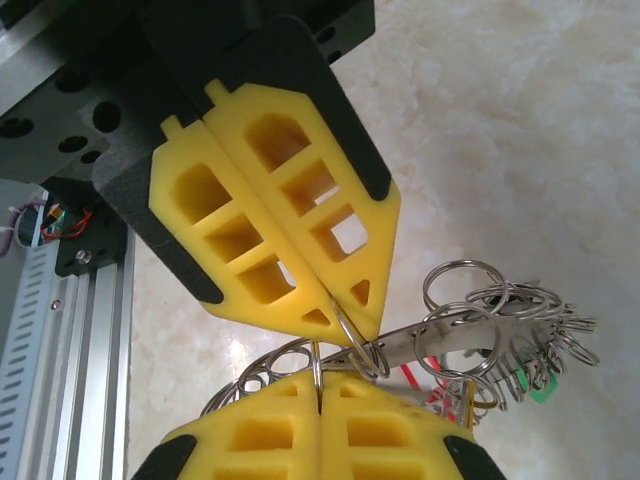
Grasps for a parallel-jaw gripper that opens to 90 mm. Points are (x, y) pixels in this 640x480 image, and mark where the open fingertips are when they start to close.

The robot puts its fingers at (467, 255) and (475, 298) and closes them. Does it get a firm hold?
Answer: Yes

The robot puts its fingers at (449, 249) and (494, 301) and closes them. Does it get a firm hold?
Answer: Yes

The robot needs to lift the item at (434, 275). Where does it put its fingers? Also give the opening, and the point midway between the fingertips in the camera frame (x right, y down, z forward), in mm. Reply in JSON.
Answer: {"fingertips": [[391, 293], [510, 261]], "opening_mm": 81, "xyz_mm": [88, 23, 266]}

